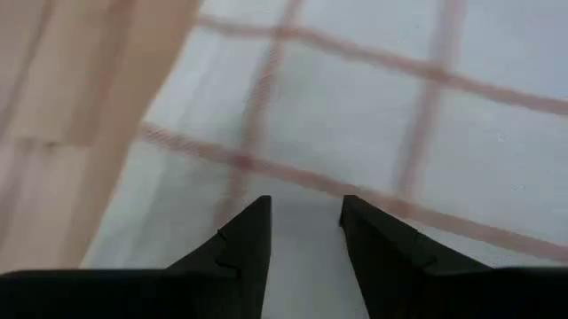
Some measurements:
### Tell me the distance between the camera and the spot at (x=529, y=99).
~12.3cm

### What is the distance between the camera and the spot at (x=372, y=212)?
~8.9cm

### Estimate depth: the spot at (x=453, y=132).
~12.3cm

